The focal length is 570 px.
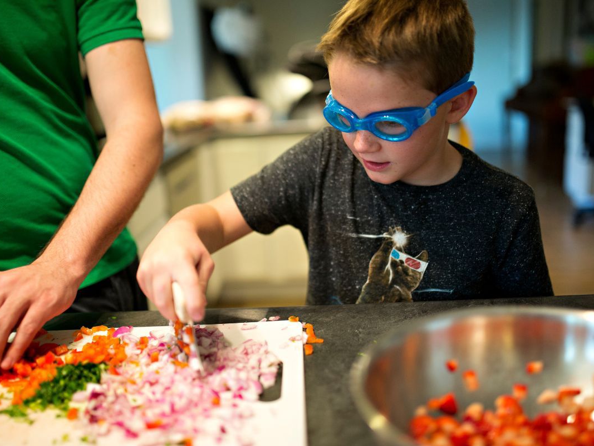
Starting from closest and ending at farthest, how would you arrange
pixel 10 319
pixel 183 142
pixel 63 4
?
1. pixel 10 319
2. pixel 63 4
3. pixel 183 142

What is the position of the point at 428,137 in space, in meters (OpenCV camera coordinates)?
(0.21, -0.14, 0.91)

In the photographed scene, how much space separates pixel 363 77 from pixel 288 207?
408mm

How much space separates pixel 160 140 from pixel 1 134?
28 centimetres

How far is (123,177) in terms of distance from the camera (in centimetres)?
102

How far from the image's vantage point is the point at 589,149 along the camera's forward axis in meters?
4.42

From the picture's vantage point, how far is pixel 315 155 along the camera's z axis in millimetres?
1187

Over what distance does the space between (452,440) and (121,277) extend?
81 centimetres

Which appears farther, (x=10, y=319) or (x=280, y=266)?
(x=280, y=266)

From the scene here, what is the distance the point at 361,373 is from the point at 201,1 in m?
5.63

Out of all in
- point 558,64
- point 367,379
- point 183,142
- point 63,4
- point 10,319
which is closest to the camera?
point 367,379

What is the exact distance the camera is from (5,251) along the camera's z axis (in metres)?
1.04

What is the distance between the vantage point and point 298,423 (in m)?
0.64

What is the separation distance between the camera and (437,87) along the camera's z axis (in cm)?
89

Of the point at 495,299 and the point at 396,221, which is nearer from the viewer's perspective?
the point at 495,299

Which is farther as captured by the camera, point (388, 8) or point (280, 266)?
point (280, 266)

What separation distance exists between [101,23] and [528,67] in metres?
8.56

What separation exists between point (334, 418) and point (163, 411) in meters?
0.20

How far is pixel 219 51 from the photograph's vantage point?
5.56 meters

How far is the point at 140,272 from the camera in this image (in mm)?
789

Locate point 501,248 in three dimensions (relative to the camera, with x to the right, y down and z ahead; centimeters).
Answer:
(38, 5, 105)

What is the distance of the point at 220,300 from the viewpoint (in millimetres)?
3382

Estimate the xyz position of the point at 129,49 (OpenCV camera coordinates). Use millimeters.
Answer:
(-321, -331, 1090)
